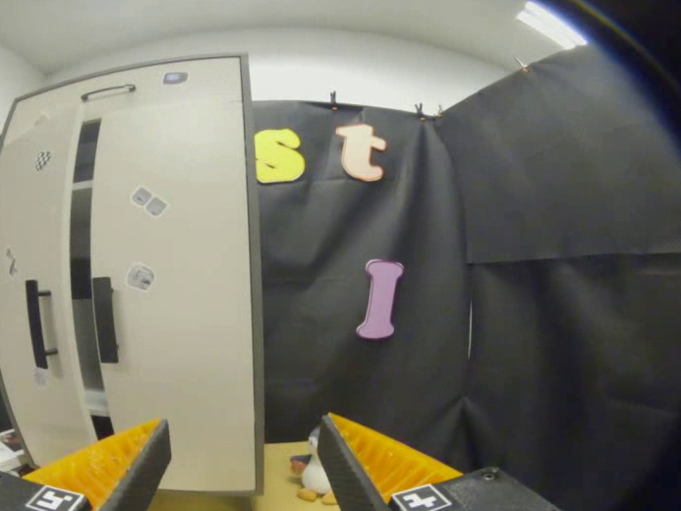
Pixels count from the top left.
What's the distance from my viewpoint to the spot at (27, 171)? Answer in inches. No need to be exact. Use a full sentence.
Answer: The camera is separated from the spot at (27, 171) by 12 in.
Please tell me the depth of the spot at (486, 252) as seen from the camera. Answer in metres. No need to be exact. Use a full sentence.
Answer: From where the picture was taken, the spot at (486, 252) is about 1.04 m away.
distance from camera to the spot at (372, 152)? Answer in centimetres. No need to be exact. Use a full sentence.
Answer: The camera sees the spot at (372, 152) at a depth of 112 cm.
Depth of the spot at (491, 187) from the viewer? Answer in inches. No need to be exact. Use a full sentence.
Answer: From the viewpoint of this photo, the spot at (491, 187) is 39 in away.
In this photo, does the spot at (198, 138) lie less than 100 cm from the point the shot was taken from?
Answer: Yes
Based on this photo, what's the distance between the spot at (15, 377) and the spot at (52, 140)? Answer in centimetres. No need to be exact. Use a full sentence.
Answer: The 3D distance between the spot at (15, 377) and the spot at (52, 140) comes to 50 cm.
